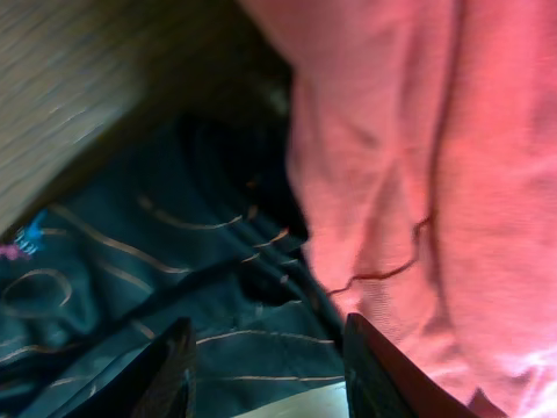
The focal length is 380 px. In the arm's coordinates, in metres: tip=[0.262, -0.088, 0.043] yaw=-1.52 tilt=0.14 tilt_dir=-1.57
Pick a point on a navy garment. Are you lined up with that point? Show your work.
Navy garment: at (166, 245)
Spot straight below the gripper: (251, 260)
Offset right in the picture ≈ -0.029 m
Offset up in the picture ≈ 0.004 m
Picture right, in the arm's axes = (cos(yaw), sin(yaw)) = (cos(-1.52), sin(-1.52)) = (0.051, -0.999)
Picture up, in the arm's axes = (-sin(yaw), cos(yaw)) = (0.999, 0.051)
Move = offset right × picture right + offset up × picture up = -0.029 × (0.051, -0.999) + 0.004 × (0.999, 0.051) = (0.003, 0.029) m
Goal = tip + move = (0.262, -0.088) + (0.003, 0.029) = (0.265, -0.059) m
Distance to move = √(0.003² + 0.029²) = 0.029 m
Lined up (within 0.02 m)? 0.029 ≥ 0.02, so no
